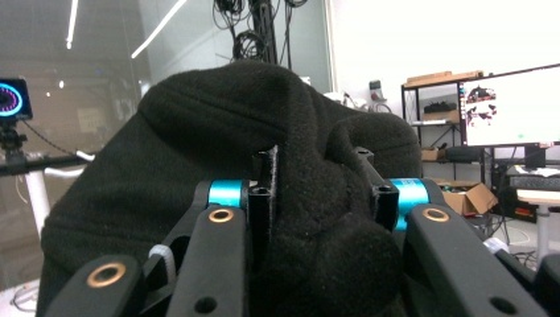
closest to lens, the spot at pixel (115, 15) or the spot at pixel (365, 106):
the spot at pixel (115, 15)
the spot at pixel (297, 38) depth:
10.5 feet
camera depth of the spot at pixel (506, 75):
4.4 feet
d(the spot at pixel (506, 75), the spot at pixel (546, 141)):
1.1 feet
